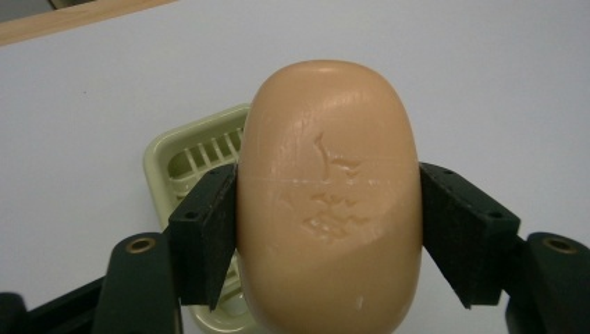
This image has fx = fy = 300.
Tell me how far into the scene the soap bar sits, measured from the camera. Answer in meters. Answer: roughly 0.074 m
